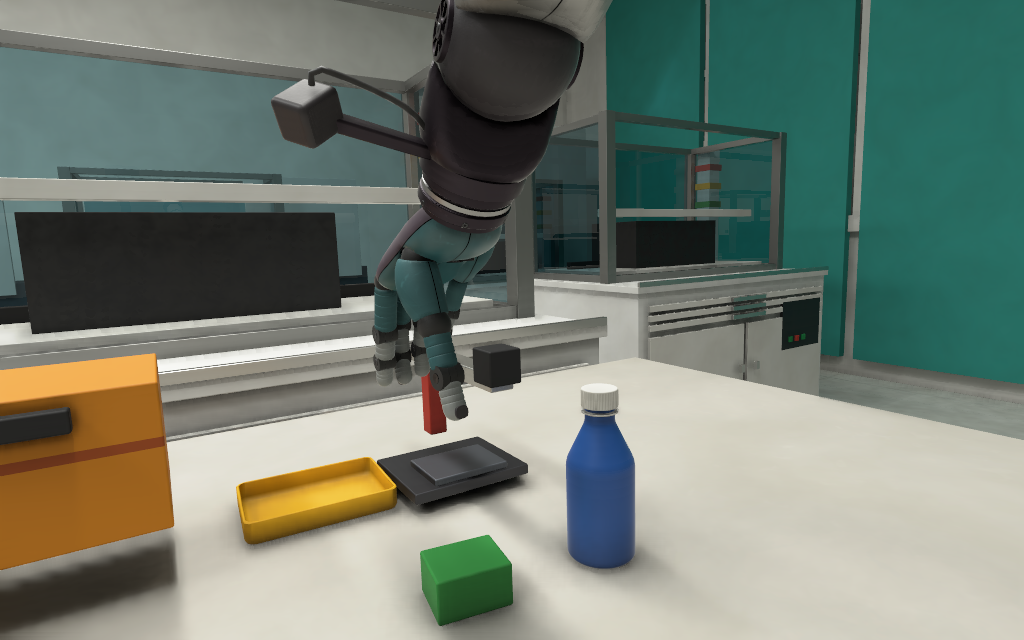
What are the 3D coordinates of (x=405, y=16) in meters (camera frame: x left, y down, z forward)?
(1.090, -3.106, 5.808)

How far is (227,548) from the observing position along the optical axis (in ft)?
1.757

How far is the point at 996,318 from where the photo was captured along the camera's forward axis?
3.515 metres

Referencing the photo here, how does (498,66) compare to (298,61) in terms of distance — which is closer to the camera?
(498,66)

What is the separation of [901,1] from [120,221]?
15.375 feet

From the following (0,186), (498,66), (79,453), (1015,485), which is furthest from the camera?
(0,186)

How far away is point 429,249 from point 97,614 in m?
0.395

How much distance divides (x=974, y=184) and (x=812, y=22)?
1698 mm

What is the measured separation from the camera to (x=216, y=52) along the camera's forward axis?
4952 mm

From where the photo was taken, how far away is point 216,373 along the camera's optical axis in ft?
3.090

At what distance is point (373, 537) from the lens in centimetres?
54.7

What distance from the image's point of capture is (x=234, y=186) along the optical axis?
128.5 cm

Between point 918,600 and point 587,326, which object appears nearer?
point 918,600

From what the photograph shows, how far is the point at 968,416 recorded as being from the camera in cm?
334.1

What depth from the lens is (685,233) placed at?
3.200 meters

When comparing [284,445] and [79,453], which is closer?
[79,453]

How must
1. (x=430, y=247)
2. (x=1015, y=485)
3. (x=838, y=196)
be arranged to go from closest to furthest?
(x=430, y=247), (x=1015, y=485), (x=838, y=196)

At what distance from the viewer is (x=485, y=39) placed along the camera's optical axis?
0.270 metres

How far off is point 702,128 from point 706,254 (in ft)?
2.407

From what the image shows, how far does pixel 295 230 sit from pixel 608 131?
5.397 ft

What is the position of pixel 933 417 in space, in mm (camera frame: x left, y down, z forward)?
(-2482, 574, 3342)

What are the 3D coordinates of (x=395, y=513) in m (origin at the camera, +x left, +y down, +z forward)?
(0.122, 0.203, 0.595)

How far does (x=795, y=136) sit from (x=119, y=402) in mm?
5009
